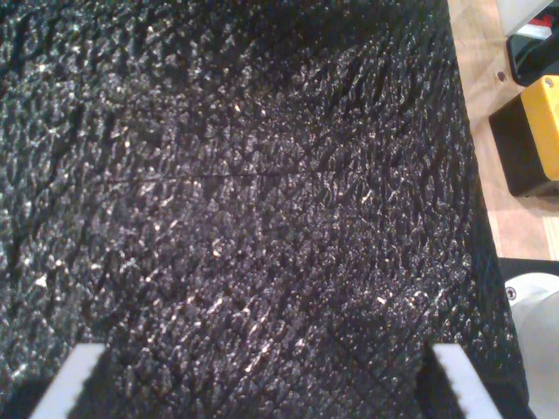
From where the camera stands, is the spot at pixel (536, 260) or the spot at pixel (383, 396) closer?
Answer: The spot at pixel (383, 396).
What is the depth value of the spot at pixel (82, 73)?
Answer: About 231 millimeters.
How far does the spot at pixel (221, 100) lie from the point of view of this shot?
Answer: About 249 millimeters.
